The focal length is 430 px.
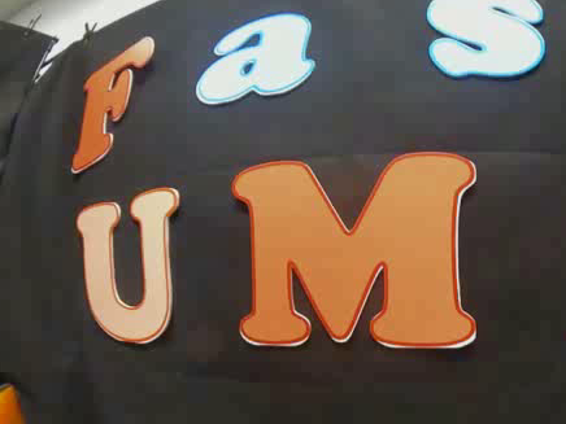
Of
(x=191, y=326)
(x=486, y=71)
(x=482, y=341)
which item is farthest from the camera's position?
(x=191, y=326)

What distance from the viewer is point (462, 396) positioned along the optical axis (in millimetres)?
494

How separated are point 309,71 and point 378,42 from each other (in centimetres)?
12.3

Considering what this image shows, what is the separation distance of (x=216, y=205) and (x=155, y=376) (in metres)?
0.358

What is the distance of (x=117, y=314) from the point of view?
0.730m

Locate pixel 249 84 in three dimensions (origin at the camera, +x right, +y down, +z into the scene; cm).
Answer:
(-7.2, -25.5, 70.7)

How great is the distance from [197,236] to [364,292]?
0.295 m

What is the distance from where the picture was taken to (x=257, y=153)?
0.667 m

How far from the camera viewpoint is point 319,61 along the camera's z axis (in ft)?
2.179

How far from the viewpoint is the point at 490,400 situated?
0.479 metres

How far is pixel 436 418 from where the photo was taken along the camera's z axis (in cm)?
50.4

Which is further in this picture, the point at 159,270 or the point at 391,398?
the point at 159,270

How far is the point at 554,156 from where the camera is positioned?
1.639ft

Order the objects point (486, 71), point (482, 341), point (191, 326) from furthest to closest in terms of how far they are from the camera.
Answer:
1. point (191, 326)
2. point (486, 71)
3. point (482, 341)

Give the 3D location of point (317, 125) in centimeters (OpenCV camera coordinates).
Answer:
(4.5, -15.4, 63.8)

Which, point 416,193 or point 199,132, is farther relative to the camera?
point 199,132

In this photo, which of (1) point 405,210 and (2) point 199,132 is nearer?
(1) point 405,210

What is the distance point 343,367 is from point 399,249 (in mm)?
213

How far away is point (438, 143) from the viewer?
564mm

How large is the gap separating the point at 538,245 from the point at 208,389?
585 millimetres

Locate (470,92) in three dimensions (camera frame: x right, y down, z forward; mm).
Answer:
(257, -218, 561)

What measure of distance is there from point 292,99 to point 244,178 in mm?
163

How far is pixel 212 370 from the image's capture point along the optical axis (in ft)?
2.110
